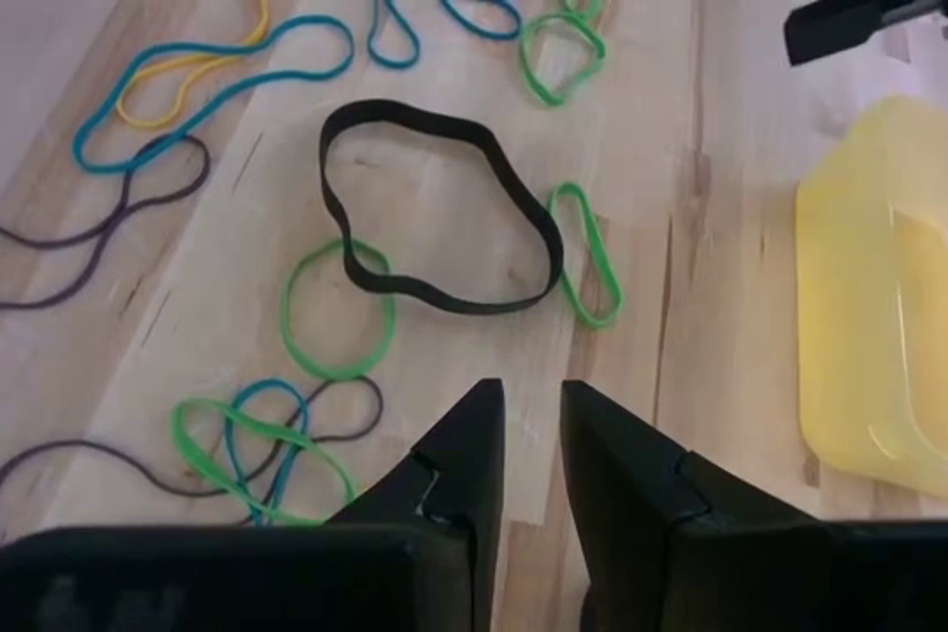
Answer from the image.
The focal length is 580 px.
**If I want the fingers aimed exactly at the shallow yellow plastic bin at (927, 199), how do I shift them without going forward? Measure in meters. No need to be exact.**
right by 0.25 meters, then up by 0.00 meters

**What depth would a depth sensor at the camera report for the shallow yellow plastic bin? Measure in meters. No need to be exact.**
~0.34 meters

